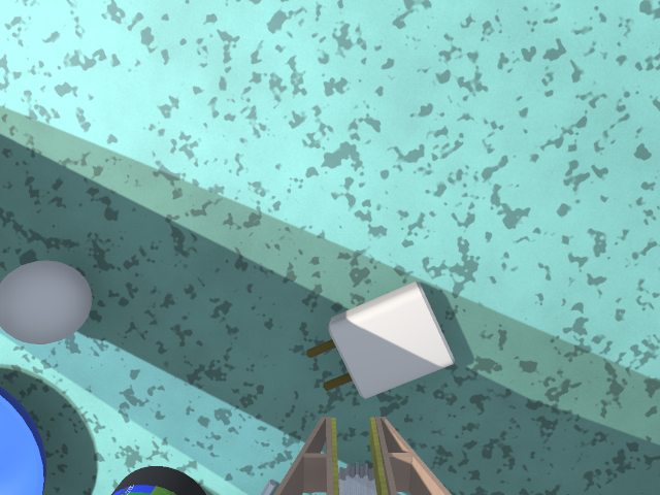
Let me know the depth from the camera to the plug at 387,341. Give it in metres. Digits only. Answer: 0.208
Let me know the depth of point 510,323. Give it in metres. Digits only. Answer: 0.220
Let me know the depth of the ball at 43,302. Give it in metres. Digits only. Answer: 0.199
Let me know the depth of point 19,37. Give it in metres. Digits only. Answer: 0.214
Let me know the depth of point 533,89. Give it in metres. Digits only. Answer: 0.200
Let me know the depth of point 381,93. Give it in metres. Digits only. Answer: 0.206
